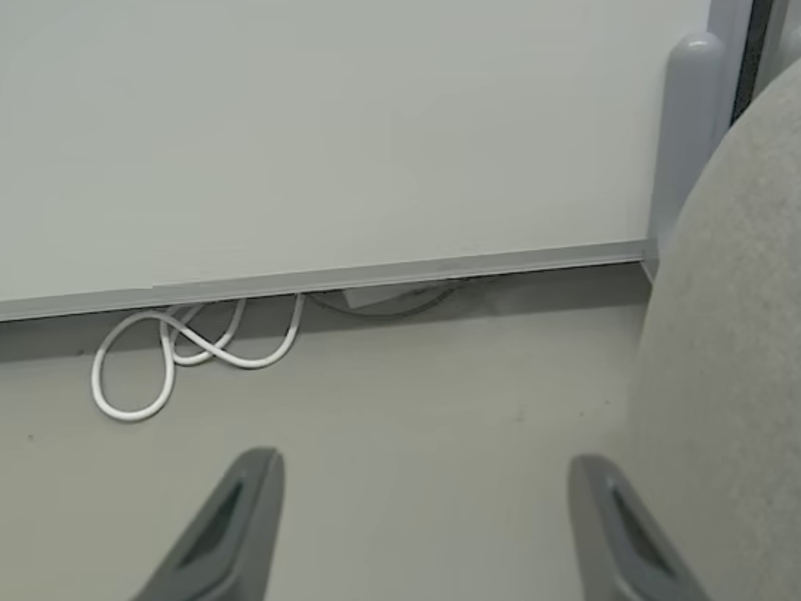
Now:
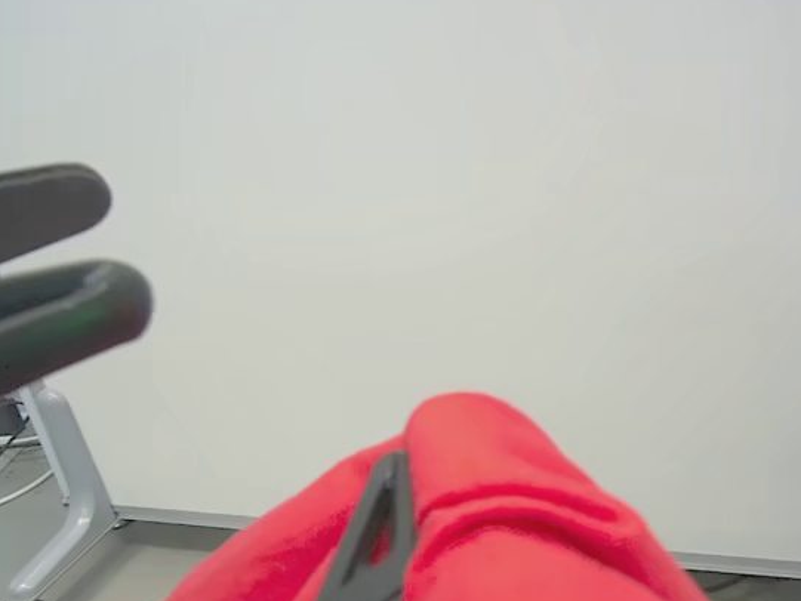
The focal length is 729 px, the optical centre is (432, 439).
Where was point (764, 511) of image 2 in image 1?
[447, 197]
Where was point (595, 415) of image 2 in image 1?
[230, 95]
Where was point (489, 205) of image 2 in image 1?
out of view
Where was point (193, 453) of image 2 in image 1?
out of view
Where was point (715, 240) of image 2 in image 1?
out of view
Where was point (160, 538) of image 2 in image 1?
out of view
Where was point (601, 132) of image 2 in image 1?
out of view
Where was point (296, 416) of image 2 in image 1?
out of view
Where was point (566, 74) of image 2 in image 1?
out of view
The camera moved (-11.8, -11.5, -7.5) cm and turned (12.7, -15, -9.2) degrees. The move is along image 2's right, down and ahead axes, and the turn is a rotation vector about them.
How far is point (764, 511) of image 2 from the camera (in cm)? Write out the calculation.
In image 1: (447, 197)
Lens distortion: small
Without the rotation = (447, 197) rotated by (-12.7, 15, 9.2) degrees = (664, 381)
Shift in y = 381 - 511 = -130 px
Pixels from centre = 381 - 439 = -58 px
Depth = (focal length · move down - pixels from centre · move ahead) / shift = (729 · (-11.5) - (-58) · (-7.5)) / (-130) = (-8383.5 - 435) / (-130) = -8818.5 / (-130) = 67.8 cm
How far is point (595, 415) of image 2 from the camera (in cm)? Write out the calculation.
In image 1: (230, 95)
Lens distortion: small
Without the rotation = (230, 95) rotated by (-12.7, 15, 9.2) degrees = (472, 273)
Shift in y = 273 - 415 = -142 px
Pixels from centre = 273 - 439 = -166 px
Depth = (focal length · move down - pixels from centre · move ahead) / shift = (729 · (-11.5) - (-166) · (-7.5)) / (-142) = (-8383.5 - 1245) / (-142) = -9628.5 / (-142) = 67.8 cm
